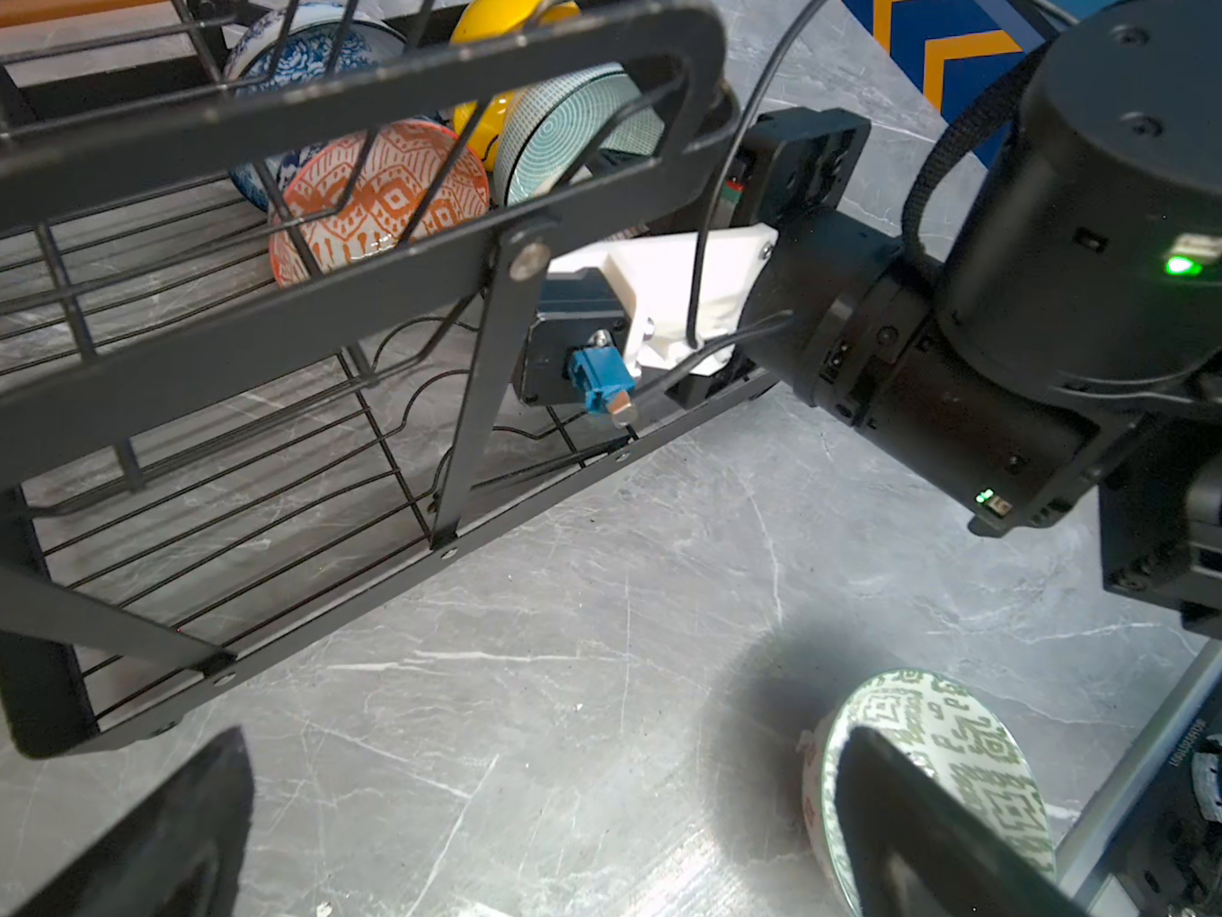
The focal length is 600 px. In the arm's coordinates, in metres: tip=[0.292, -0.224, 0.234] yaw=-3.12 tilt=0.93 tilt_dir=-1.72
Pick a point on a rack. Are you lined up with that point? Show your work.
Rack: at (30, 693)
Spot straight below the gripper: (440, 741)
Offset right in the picture ≈ -0.150 m
Offset up in the picture ≈ 0.017 m
Picture right, in the arm's axes = (cos(yaw), sin(yaw)) = (cos(-3.12), sin(-3.12)) = (-1.000, -0.022)
Picture up, in the arm's axes = (-sin(yaw), cos(yaw)) = (0.022, -1.000)
Move = offset right × picture right + offset up × picture up = -0.150 × (-1.000, -0.022) + 0.017 × (0.022, -1.000) = (0.150, -0.014) m
Target = tip + move = (0.292, -0.224) + (0.150, -0.014) = (0.442, -0.238) m
Length of the move = √(0.150² + (-0.014)²) = 0.151 m
Lined up (within 0.02 m)? 0.151 ≥ 0.02, so no
